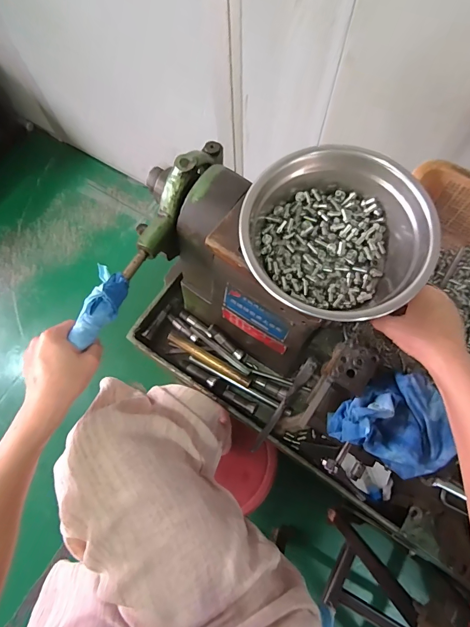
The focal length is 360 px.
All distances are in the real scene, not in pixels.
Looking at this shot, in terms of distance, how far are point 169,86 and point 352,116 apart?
0.99m

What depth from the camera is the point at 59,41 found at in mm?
1314

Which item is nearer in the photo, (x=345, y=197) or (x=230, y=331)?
(x=345, y=197)

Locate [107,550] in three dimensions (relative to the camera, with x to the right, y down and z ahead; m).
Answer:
(-0.129, 0.240, 0.352)

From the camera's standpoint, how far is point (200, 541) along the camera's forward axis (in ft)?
1.18

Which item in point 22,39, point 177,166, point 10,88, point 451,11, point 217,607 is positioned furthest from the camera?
point 10,88

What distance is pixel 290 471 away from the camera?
1281 mm

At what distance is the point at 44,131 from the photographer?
5.672 ft

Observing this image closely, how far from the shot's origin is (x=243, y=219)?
1.101 feet

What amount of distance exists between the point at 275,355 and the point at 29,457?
0.39 meters

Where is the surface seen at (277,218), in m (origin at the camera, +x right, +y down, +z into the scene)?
(0.043, -0.095, 0.375)

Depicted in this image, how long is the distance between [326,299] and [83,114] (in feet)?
5.32

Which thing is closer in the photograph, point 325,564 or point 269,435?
point 269,435

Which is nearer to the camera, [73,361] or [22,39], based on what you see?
[73,361]

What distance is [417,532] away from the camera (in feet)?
1.69

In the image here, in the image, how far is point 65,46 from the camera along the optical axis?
4.364 feet

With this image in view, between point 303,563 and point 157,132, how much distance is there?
1.74 m

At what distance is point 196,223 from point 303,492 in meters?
1.14

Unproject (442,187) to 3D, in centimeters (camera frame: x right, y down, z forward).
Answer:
(33.6, -20.3, 60.4)

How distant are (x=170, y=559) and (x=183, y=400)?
0.613 feet

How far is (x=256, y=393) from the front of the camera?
2.025 feet

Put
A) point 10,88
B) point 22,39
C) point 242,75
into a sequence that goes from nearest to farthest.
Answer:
1. point 242,75
2. point 22,39
3. point 10,88

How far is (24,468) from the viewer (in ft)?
1.08
